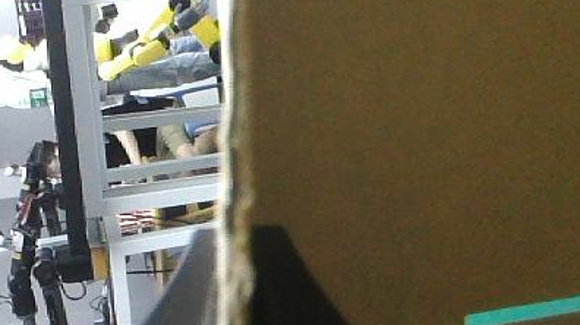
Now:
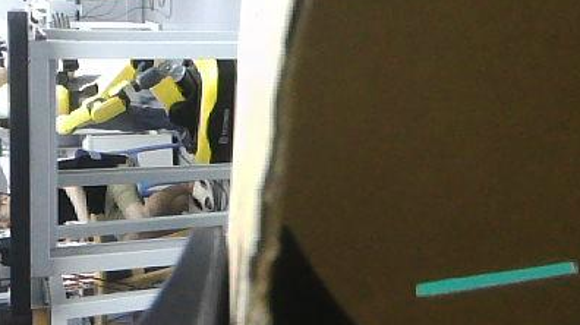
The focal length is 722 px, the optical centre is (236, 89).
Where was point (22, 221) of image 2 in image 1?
[72, 167]
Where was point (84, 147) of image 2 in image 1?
[130, 92]
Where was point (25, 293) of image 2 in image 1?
[82, 234]
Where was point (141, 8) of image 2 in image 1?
out of view
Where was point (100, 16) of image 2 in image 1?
out of view
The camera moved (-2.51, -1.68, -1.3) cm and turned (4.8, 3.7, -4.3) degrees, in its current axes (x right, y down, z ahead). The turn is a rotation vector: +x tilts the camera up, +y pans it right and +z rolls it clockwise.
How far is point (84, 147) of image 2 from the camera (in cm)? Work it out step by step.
Match in image 1: (130, 92)
Lens distortion: small
Without the rotation = (130, 92) rotated by (-4.8, -3.7, 4.3) degrees = (79, 143)
Shift in x = 79 - 84 = -5 px, too small to triangulate
Depth by eye: about 352.8 cm
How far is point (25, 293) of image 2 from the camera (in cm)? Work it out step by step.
Match in image 1: (82, 234)
Lens distortion: small
Without the rotation = (82, 234) rotated by (-4.8, -3.7, 4.3) degrees = (16, 287)
Shift in x = 16 - 25 = -9 px, too small to triangulate
Depth by eye: about 196.1 cm
